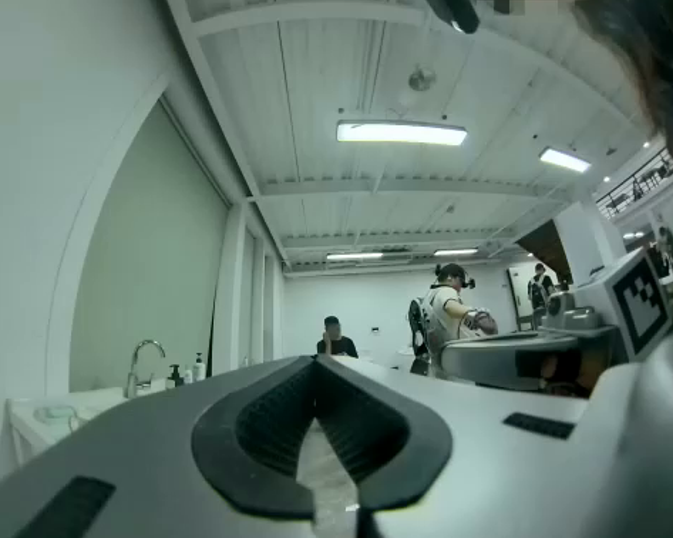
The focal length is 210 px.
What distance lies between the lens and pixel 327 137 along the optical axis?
6.343 ft

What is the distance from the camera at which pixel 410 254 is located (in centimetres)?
474.0

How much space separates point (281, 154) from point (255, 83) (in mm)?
843

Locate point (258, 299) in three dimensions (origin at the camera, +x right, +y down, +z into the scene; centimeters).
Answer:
(-115.2, 46.5, 302.6)

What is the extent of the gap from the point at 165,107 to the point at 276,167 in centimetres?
137.8

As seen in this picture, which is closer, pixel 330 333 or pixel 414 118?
pixel 414 118

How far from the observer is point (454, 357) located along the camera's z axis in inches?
5.60

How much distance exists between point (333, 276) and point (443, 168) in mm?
3227

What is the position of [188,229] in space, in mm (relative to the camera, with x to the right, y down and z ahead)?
(-1201, -310, 1483)

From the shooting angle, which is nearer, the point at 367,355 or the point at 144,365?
the point at 144,365

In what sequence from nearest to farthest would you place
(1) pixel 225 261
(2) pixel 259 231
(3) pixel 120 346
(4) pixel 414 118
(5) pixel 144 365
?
1. (3) pixel 120 346
2. (5) pixel 144 365
3. (4) pixel 414 118
4. (1) pixel 225 261
5. (2) pixel 259 231

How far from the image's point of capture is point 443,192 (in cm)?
265.7

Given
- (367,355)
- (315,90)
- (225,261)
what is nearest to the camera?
(315,90)

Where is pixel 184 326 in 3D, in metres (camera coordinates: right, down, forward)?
(-1.168, 0.470, 1.401)

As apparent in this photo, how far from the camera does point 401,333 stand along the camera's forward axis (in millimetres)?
4676

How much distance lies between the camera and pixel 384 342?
4.595 metres

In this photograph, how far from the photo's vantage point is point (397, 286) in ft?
16.319

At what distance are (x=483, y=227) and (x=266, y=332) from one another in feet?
16.040

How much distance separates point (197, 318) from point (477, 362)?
6.543ft

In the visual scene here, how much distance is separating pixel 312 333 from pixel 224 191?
134.36 inches

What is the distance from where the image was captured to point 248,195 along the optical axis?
2422mm

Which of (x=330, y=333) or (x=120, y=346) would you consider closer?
(x=120, y=346)

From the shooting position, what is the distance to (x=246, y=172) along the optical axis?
200.3 centimetres
